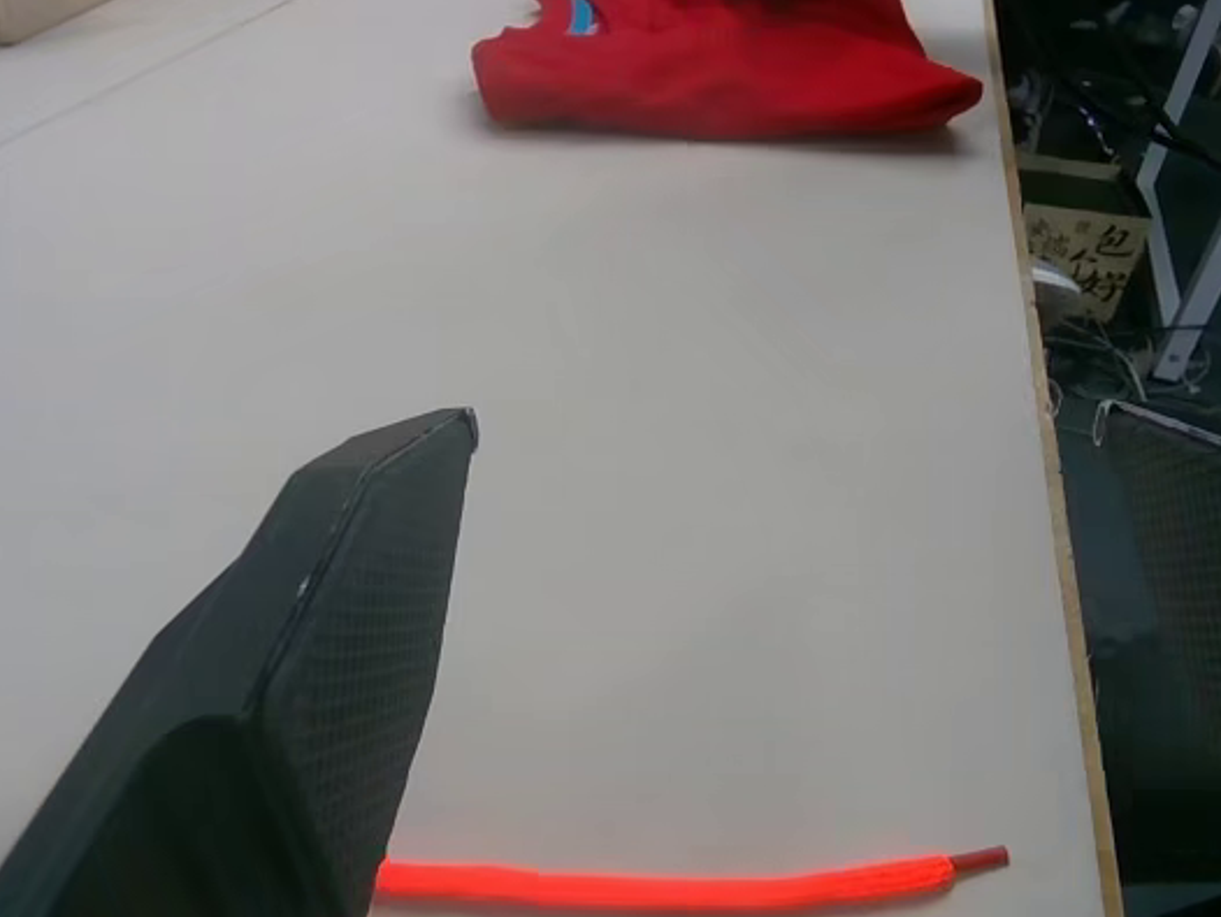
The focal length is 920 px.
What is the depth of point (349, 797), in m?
0.066
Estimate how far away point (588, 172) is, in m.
0.367
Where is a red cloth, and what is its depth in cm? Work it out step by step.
Location: (804, 54)
Endpoints: (504, 32), (911, 32)
Size in the image = 911 − 504 = 407 px
Actual size ≈ 20.1 cm
Distance = focal length × actual size / size in the image = 920 × 20.1 / 407 = 45.4 cm
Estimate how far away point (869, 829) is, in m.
0.162
